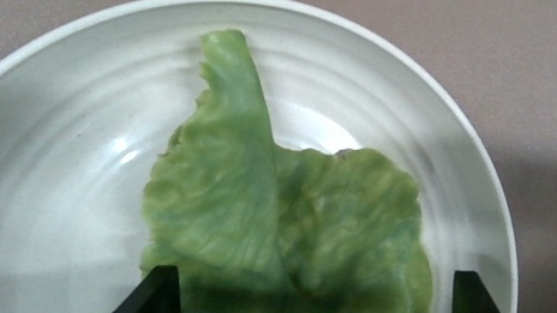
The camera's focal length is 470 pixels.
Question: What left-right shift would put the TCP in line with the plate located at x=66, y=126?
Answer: 7.9 cm left

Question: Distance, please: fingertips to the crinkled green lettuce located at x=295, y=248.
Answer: ~1.9 cm

